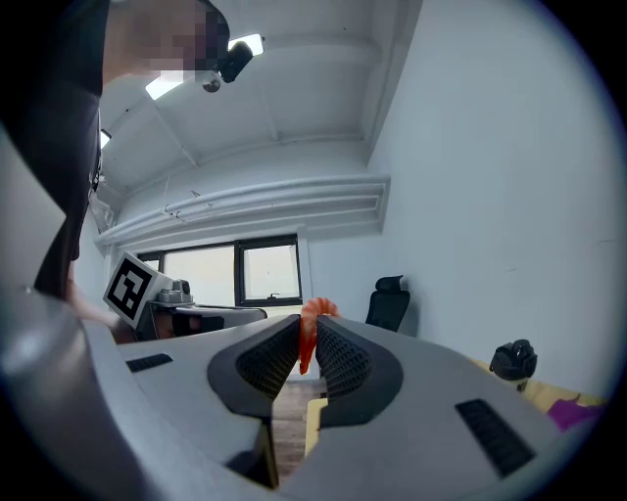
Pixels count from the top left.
Guess how far the surface at 294,229 is from the lens. [m] A rough figure will do. Format: JSON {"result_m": 1.9}
Okay, the shrimp at 312,316 versus the surface at 290,136: which one's closer to the camera? Format: JSON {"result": "shrimp at 312,316"}
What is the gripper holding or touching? The gripper is holding an orange, shrimp-like object between its fingertips.
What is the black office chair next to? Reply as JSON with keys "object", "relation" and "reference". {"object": "black office chair", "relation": "next to", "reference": "wall"}
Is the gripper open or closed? The gripper is nearly closed, with only a narrow gap between its fingers.
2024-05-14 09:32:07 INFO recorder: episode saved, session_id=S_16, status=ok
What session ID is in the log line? The session ID is S_16.
